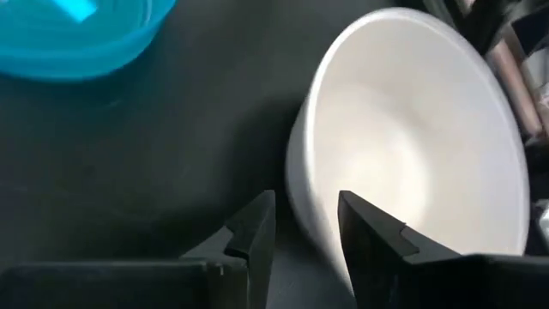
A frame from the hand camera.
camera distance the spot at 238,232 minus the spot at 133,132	-8.6 centimeters
